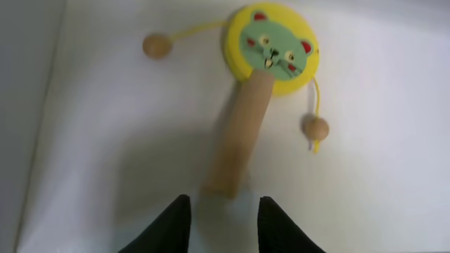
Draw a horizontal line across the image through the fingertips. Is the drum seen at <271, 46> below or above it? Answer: In the image, the drum seen at <271, 46> is above the fingertips.
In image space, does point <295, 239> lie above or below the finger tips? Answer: In the picture, point <295, 239> is below the finger tips.
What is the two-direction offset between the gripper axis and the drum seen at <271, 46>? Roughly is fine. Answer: Move 0.03 m right and 0.05 m up.
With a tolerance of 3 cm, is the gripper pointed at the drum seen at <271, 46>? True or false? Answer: False.
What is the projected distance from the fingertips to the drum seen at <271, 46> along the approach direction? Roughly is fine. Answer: Around 0.06 m to go.
